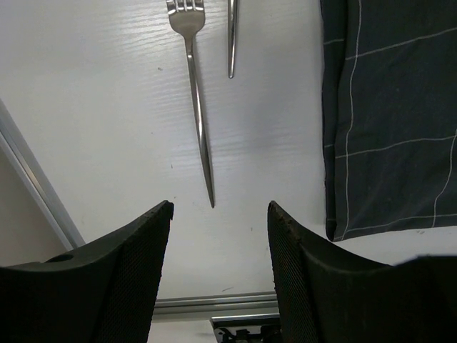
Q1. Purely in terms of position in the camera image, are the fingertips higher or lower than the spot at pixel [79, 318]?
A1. higher

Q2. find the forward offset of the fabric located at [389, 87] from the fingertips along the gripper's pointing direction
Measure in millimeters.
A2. 115 mm

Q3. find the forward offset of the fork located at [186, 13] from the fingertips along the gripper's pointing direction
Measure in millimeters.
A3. 140 mm

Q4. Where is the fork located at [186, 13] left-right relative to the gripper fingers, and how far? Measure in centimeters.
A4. 2.6 cm left

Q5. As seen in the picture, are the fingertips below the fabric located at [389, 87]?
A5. yes

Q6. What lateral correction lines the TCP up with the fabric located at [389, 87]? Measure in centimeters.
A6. 13.4 cm right

